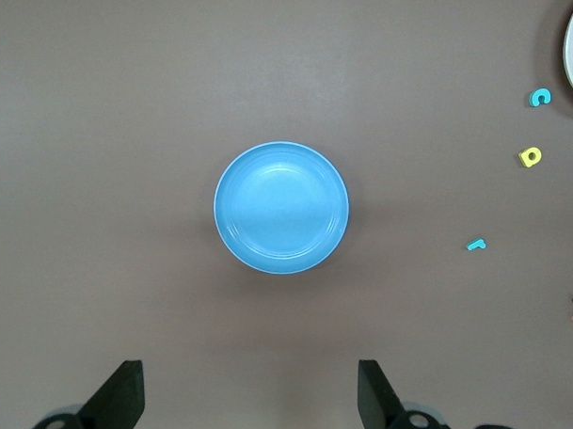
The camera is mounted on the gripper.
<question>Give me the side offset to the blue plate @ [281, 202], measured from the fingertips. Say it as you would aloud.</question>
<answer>Right two centimetres</answer>
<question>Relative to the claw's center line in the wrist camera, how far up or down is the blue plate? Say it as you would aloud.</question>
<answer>Up seven centimetres</answer>
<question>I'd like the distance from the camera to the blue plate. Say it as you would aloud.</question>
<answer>Fifty-five centimetres</answer>
